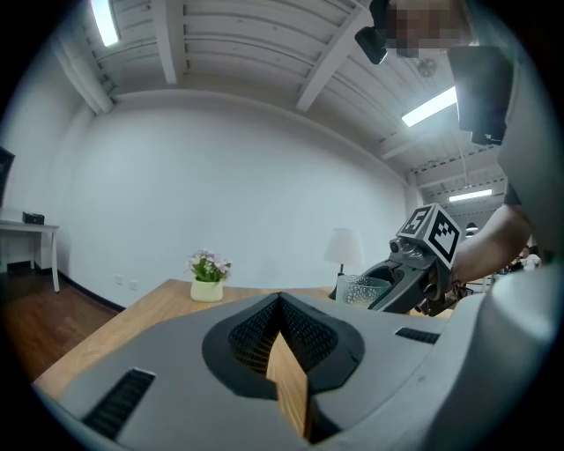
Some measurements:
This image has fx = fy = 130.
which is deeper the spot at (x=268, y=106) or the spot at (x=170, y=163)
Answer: The spot at (x=268, y=106)
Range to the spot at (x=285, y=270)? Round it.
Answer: 1.2 meters
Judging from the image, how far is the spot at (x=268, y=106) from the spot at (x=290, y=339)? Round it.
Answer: 1.8 meters
